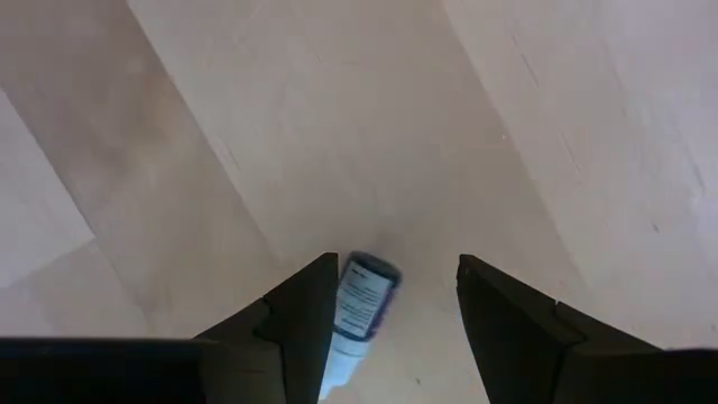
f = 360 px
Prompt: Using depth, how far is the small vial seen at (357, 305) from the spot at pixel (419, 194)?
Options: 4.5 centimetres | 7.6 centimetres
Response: 4.5 centimetres

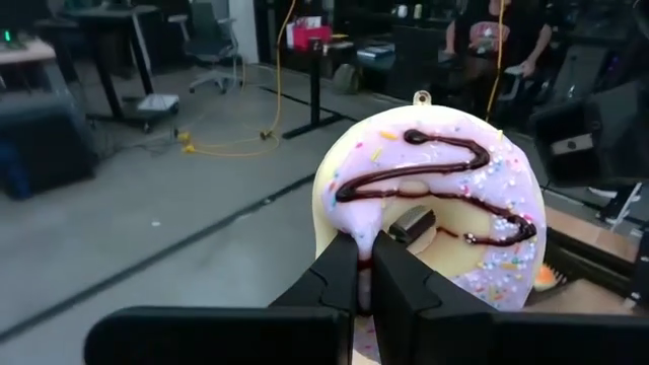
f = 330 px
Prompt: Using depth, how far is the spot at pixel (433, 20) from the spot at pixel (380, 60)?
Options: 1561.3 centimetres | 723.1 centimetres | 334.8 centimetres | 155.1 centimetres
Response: 155.1 centimetres

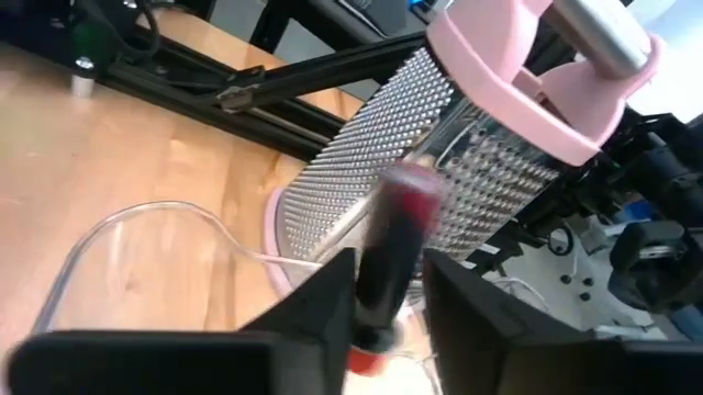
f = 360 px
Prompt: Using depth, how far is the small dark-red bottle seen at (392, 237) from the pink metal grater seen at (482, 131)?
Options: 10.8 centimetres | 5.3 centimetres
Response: 10.8 centimetres

